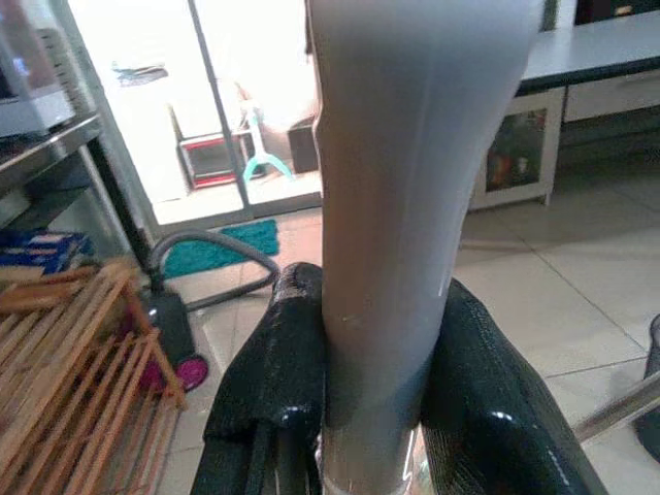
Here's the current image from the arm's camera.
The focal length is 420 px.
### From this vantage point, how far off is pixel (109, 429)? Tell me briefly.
Its depth is about 80.5 centimeters.

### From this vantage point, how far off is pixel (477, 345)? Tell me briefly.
Its depth is about 6.5 centimeters.

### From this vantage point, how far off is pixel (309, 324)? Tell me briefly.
Its depth is about 6.7 centimeters.

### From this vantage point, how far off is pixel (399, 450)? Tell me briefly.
Its depth is about 8.1 centimeters.

